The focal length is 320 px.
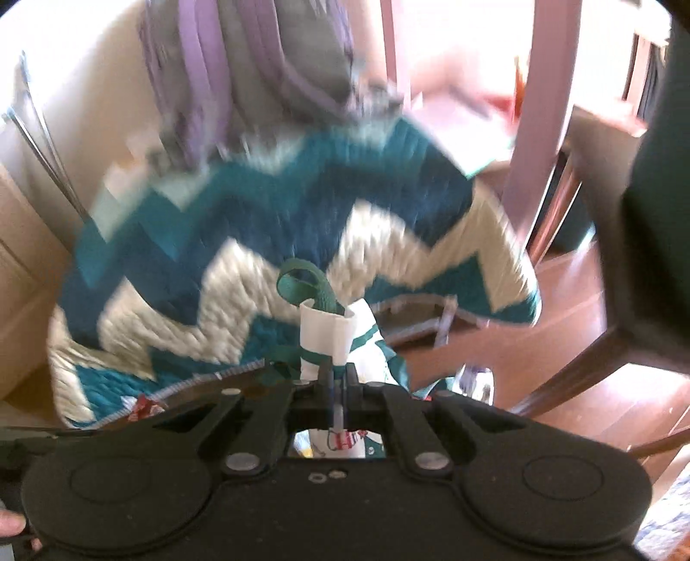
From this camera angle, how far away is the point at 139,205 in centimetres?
43.5

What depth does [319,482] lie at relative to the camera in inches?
2.05

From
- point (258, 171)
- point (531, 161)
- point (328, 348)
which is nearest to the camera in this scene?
point (328, 348)

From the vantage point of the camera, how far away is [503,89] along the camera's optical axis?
0.706 metres

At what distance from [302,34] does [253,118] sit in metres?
0.162

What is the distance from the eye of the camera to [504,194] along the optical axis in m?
0.412

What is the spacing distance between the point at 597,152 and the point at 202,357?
1.905ft

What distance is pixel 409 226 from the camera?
33.3 centimetres

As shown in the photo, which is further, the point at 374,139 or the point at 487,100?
the point at 487,100

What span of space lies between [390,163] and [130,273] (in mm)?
362

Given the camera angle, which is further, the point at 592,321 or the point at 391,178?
the point at 592,321

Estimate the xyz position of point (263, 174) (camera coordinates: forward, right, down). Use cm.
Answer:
(41.4, -10.2, -16.2)

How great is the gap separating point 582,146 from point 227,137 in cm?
51.2

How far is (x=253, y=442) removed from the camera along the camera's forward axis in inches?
2.47

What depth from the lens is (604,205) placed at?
235mm

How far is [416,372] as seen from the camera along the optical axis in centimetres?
62.2

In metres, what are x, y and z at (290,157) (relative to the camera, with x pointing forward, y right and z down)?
(0.428, -0.067, -0.193)

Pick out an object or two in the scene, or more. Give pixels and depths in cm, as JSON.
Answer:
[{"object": "purple-striped cushion", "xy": [268, 69], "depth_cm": 39.5}]
